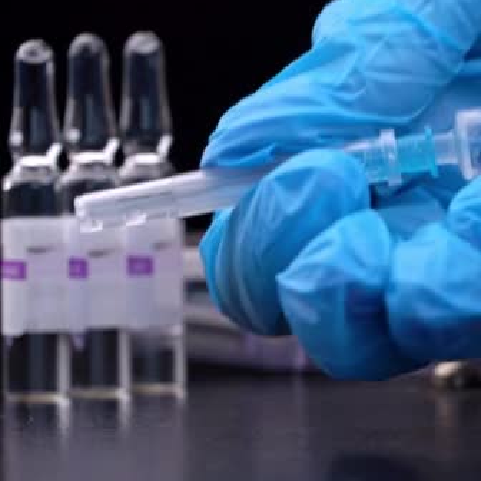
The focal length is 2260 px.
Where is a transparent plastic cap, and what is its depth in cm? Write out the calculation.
Pixel: (166, 198)
Opposite edges: (76, 215), (274, 166)
Span in the image = sqrt((274 - 76)^2 + (215 - 166)^2) = 204 px
Real span ≈ 3.3 cm
Depth = focal length * real span / span in the image = 2260 * 3.3 / 204 = 36.6 cm
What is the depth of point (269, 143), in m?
0.37
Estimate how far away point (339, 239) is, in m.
0.34
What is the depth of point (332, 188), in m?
0.35
